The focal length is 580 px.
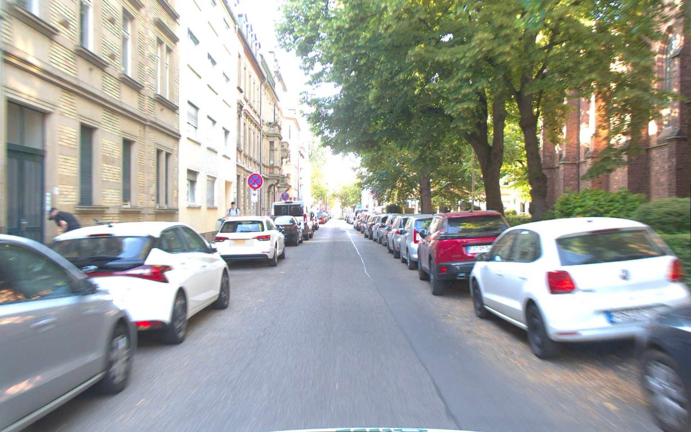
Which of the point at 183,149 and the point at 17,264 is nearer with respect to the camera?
the point at 17,264

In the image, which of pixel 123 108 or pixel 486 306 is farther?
pixel 123 108

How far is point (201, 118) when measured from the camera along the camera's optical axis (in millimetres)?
25981

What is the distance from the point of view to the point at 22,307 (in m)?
3.73

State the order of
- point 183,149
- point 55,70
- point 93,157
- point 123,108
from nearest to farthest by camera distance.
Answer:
point 55,70, point 93,157, point 123,108, point 183,149

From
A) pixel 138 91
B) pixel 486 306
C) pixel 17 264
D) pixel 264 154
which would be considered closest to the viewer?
pixel 17 264

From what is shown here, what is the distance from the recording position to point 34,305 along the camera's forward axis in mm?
3857

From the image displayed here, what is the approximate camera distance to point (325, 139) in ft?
95.5

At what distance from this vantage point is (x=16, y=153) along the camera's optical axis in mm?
11573

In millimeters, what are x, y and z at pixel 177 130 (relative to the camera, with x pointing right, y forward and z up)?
(-6538, 21945, 2964)

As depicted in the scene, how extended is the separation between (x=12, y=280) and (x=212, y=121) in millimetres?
26003

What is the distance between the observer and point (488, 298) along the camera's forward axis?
28.3ft

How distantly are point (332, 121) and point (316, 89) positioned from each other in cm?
253

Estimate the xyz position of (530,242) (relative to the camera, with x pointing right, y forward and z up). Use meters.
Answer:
(2.14, 6.94, -0.34)

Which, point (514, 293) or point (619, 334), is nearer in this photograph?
point (619, 334)

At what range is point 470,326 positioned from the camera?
26.9 ft

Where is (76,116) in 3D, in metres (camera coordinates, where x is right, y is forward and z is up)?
(-6.51, 13.78, 2.18)

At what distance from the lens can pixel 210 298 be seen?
8.61m

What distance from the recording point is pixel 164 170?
20557mm

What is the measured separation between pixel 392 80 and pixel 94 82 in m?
8.85

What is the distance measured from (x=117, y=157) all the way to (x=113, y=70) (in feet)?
7.53

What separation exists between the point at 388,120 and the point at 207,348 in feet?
73.8

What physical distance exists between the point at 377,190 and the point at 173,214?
133 feet
